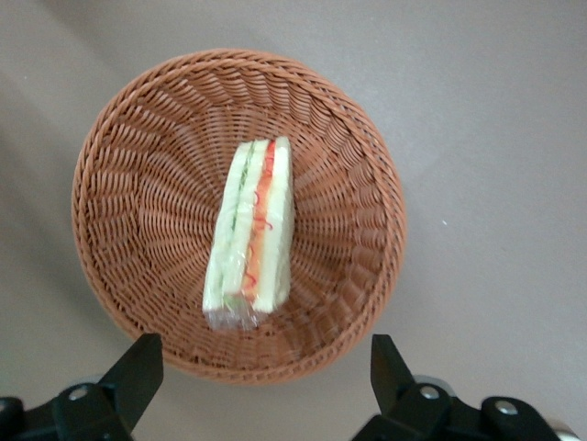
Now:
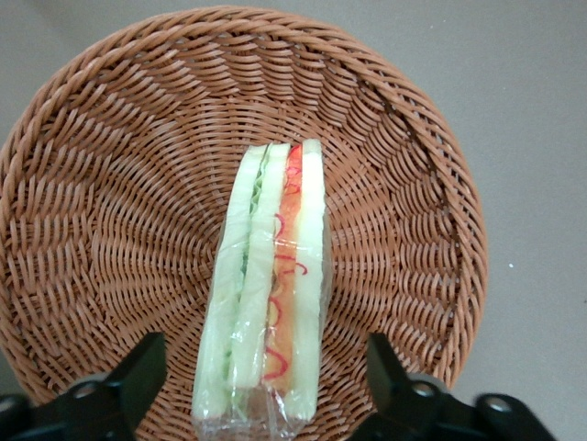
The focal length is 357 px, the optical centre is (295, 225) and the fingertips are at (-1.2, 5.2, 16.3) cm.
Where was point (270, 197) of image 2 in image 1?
[252, 180]
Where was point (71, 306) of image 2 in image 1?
[128, 257]
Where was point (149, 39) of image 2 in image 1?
[167, 76]
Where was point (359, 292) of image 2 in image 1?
[328, 245]
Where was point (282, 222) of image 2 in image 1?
[258, 197]
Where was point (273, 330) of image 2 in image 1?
[249, 263]
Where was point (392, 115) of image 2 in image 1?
[336, 118]
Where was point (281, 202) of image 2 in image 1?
[258, 183]
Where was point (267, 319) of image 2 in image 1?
[245, 256]
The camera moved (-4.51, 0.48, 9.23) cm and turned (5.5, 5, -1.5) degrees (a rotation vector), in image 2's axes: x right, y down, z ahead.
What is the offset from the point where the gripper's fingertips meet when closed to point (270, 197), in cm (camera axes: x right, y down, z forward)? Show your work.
Same point in image 1: (252, 180)
Lens distortion: small
Corrected for the turn = (252, 180) rotated by (-5.5, -5, 1.5) degrees = (221, 213)
Parallax in x = 221 - 270 = -49 px
Pixels from centre = 221 - 295 = -74 px
Depth = (focal length × move right - pixels from centre × move ahead) / parallax = (357 × (-4.51) - (-74) × 9.23) / (-49) = (-1610.07 - (-683.02)) / (-49) = -927.05 / (-49) = 18.9 cm
Right of the camera = (x - centre x) × depth / focal length = (270 - 295) × 18.9 / 357 = -1.3 cm
Down from the camera = (y - centre y) × depth / focal length = (197 - 225) × 18.9 / 357 = -1.5 cm
From the fingertips = (right, down, depth) - fingertips = (-1.3, -1.5, 18.9) - (-1.2, 5.2, 16.3) = (-0.1, -6.7, 2.6) cm
If I closed now, would that point be between the fingertips? no
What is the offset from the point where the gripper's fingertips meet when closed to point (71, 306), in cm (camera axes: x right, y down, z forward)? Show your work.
Same point in image 1: (128, 257)
Lens distortion: small
Corrected for the turn = (128, 257) rotated by (-5.5, -5, 1.5) degrees = (84, 289)
Parallax in y = 289 - 306 = -17 px
Pixels from centre = 289 - 225 = 64 px
Depth = (focal length × move down - pixels from centre × move ahead) / parallax = (357 × 0.48 - 64 × 9.23) / (-17) = (171.36 - 590.72) / (-17) = -419.36 / (-17) = 24.7 cm
Right of the camera ≈ -15.7 cm
Down from the camera ≈ 5.7 cm
From the fingertips = (right, down, depth) - fingertips = (-15.7, 5.7, 24.7) - (-1.2, 5.2, 16.3) = (-14.5, 0.5, 8.4) cm
If I closed now, would that point be between the fingertips? no
